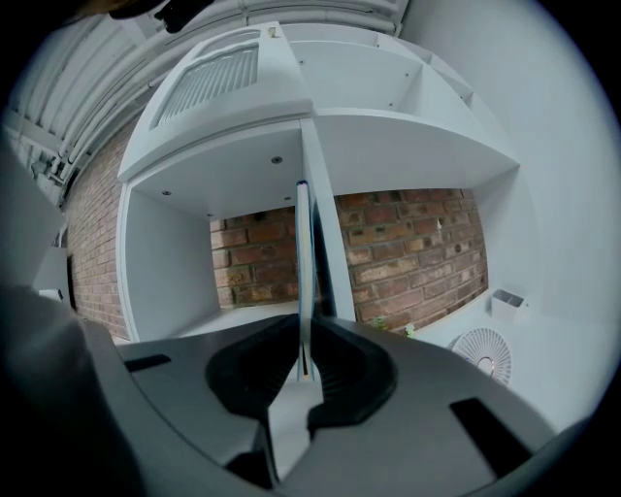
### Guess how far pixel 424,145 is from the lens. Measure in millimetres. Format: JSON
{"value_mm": 184}

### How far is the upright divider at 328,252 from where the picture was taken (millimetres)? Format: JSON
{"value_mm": 119}

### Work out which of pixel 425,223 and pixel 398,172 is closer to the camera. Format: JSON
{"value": "pixel 398,172"}

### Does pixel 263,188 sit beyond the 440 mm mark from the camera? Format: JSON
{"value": false}

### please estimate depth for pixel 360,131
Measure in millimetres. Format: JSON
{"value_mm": 161}

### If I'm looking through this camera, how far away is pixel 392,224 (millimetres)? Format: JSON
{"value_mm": 439}

